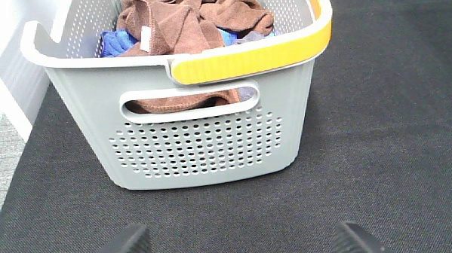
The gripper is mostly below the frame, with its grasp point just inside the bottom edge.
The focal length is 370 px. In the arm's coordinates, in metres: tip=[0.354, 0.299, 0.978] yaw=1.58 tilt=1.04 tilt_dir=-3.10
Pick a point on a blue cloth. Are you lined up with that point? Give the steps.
Blue cloth: at (114, 43)
Spot straight below the gripper: below the picture
Offset right in the picture: about -0.169 m
Offset up in the picture: about 0.371 m
Picture right, in the arm's axes = (cos(yaw), sin(yaw)) = (cos(1.58), sin(1.58)) = (-0.009, 1.000)
Picture up, in the arm's axes = (-sin(yaw), cos(yaw)) = (-1.000, -0.009)
Move = offset right * picture right + offset up * picture up = -0.169 * (-0.009, 1.000) + 0.371 * (-1.000, -0.009) = (-0.369, -0.172) m
Target = tip + move = (0.354, 0.299) + (-0.369, -0.172) = (-0.015, 0.127) m
Length of the move = sqrt((-0.369)^2 + (-0.172)^2) = 0.407 m
Lined up (within 0.02 m)? 0.407 >= 0.02, so no
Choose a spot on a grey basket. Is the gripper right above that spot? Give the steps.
Grey basket: at (203, 150)
Spot straight below the gripper: below the picture
Offset right in the picture: about -0.041 m
Offset up in the picture: about 0.188 m
Picture right, in the arm's axes = (cos(yaw), sin(yaw)) = (cos(1.58), sin(1.58)) = (-0.009, 1.000)
Picture up, in the arm's axes = (-sin(yaw), cos(yaw)) = (-1.000, -0.009)
Move = offset right * picture right + offset up * picture up = -0.041 * (-0.009, 1.000) + 0.188 * (-1.000, -0.009) = (-0.188, -0.043) m
Target = tip + move = (0.354, 0.299) + (-0.188, -0.043) = (0.166, 0.256) m
Length of the move = sqrt((-0.188)^2 + (-0.043)^2) = 0.193 m
Lined up (within 0.02 m)? 0.193 >= 0.02, so no
